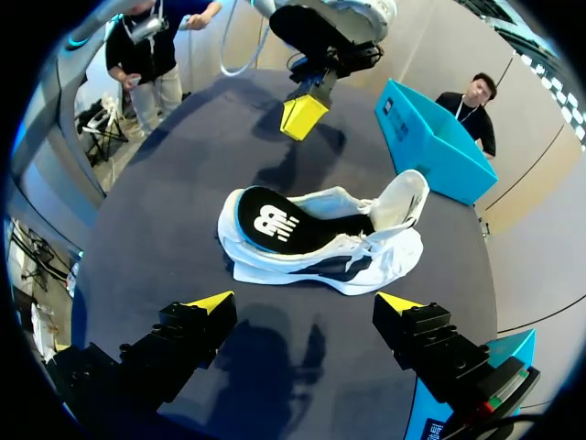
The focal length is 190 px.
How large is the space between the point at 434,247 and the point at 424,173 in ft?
0.554

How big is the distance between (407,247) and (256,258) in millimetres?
204

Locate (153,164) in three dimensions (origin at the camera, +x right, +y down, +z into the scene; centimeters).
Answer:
(-32.4, -12.9, 30.0)

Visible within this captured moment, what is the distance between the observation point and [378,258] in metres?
0.225

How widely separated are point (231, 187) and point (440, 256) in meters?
0.426

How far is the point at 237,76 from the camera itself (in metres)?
0.563

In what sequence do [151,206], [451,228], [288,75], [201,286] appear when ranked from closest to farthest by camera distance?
[201,286], [151,206], [451,228], [288,75]

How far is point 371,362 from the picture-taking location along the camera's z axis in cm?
21.3

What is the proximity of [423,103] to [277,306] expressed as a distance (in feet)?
2.530

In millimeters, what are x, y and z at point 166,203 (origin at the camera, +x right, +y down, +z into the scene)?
(-241, -37, 268)

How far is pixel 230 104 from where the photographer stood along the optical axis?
0.442 metres

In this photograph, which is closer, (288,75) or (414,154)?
(414,154)

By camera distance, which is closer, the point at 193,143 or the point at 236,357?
the point at 236,357

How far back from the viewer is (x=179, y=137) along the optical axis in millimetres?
348

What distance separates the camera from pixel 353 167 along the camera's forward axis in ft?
1.275

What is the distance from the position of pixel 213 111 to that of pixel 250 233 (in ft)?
1.487

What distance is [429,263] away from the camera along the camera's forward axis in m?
0.311

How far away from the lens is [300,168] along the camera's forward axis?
357 mm

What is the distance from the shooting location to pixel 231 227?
16.8cm

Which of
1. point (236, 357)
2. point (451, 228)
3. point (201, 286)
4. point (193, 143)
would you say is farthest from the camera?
point (451, 228)

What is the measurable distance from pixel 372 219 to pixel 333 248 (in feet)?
0.228

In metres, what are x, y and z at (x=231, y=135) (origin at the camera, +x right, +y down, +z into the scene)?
(-0.166, -0.200, 0.373)

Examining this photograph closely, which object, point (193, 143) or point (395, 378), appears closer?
point (395, 378)
